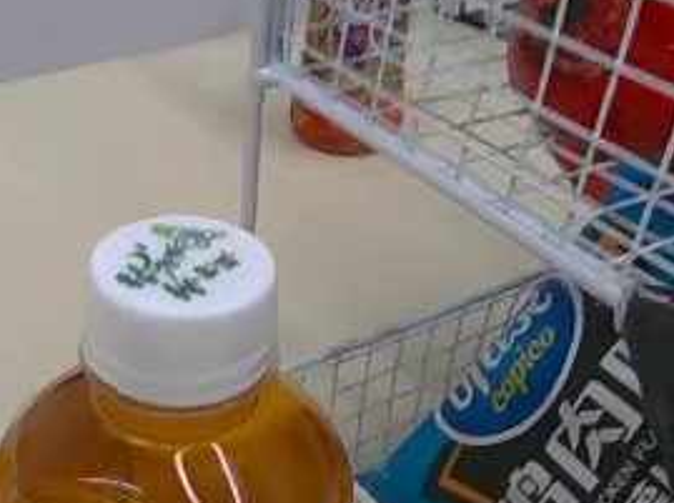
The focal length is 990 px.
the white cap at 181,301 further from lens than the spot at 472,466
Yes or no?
no
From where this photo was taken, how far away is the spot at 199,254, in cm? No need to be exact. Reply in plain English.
Somewhere near 16 centimetres.
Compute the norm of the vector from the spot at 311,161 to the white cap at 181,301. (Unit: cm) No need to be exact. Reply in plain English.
Approximately 38 centimetres.
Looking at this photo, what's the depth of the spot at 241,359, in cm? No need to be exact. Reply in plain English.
It's roughly 15 centimetres from the lens.
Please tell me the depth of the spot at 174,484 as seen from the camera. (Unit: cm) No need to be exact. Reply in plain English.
About 16 centimetres.
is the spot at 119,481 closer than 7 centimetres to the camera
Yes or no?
no
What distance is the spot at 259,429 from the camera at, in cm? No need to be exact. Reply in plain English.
That's 16 centimetres.
